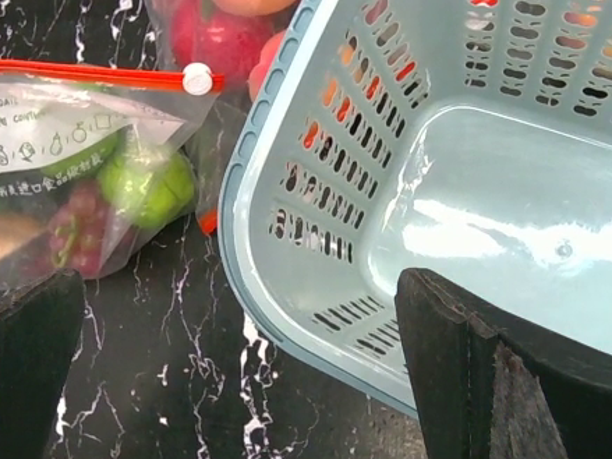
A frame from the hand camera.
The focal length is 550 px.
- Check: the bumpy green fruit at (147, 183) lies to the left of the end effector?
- yes
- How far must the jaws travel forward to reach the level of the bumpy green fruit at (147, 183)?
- around 17.8 cm
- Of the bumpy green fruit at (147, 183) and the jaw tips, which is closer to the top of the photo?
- the bumpy green fruit at (147, 183)
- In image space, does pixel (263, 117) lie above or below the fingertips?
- above
